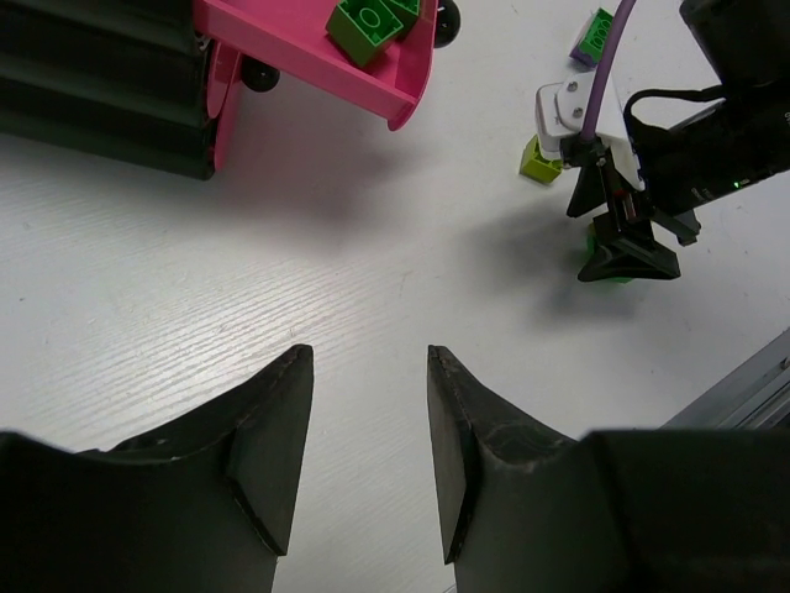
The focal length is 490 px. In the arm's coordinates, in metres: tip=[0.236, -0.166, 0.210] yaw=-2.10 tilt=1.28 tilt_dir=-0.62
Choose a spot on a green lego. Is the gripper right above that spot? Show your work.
Green lego: at (541, 169)
Where the gripper would land: (292, 431)
Gap right in the picture ≈ 0.204 m
Gap up in the picture ≈ 0.236 m
Picture right, in the arm's axes = (cos(yaw), sin(yaw)) = (cos(-2.10), sin(-2.10)) = (-0.505, -0.863)
Picture up, in the arm's axes = (-sin(yaw), cos(yaw)) = (0.863, -0.505)
Move = gap right × picture right + gap up × picture up = 0.204 × (-0.505, -0.863) + 0.236 × (0.863, -0.505) = (0.101, -0.295) m
Target = tip + move = (0.236, -0.166) + (0.101, -0.295) = (0.337, -0.461) m
Length of the move = √(0.101² + (-0.295)²) = 0.312 m
Lined up (within 0.02 m)? 0.312 ≥ 0.02, so no
